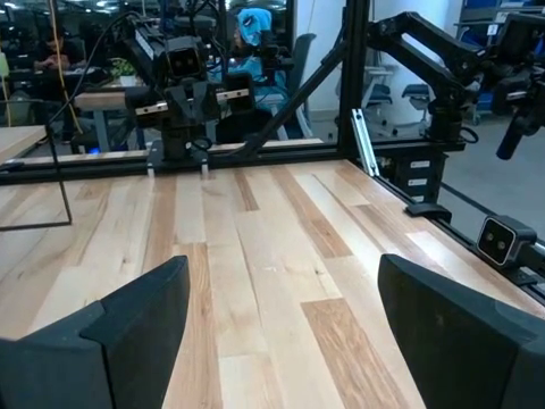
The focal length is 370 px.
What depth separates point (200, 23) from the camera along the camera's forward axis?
0.588 meters

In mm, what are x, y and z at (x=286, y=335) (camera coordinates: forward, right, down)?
(339, 13, 121)

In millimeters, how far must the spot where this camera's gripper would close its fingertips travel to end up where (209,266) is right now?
344

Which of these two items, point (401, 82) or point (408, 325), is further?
point (401, 82)

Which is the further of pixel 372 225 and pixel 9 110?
pixel 9 110

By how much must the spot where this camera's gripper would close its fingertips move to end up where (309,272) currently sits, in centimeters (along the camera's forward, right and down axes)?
(32.1, 3.8, 5.9)

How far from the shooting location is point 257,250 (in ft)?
1.551

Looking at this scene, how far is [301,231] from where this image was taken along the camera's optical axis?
522 millimetres

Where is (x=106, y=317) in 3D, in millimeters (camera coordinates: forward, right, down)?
(66, -31, 21)

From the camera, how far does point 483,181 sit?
3.173 metres

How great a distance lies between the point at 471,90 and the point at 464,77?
3.2 cm

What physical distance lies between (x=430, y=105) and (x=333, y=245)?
568 mm

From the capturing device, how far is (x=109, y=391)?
2.33 inches

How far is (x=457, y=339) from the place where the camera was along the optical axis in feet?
0.239

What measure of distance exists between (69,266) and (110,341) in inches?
17.31

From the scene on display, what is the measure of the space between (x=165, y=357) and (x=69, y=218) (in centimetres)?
53.8

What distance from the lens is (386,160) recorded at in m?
0.869

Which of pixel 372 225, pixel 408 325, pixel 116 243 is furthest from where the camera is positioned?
pixel 372 225

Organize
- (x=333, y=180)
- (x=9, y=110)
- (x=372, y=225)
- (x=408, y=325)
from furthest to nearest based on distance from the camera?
1. (x=9, y=110)
2. (x=333, y=180)
3. (x=372, y=225)
4. (x=408, y=325)

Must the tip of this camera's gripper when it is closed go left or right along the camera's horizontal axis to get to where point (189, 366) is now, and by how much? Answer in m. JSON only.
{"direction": "left", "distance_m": 0.075}

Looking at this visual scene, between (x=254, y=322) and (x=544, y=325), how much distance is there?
1.017 ft

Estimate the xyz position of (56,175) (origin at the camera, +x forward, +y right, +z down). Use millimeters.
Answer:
(711, -433, -58)

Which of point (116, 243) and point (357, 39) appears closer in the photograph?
point (116, 243)

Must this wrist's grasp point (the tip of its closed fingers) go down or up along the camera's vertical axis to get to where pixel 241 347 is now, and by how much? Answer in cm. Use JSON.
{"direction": "down", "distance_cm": 10.7}

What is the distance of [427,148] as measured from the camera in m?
0.855

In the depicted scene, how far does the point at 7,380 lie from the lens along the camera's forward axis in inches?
1.48

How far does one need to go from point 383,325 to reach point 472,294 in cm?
29.6
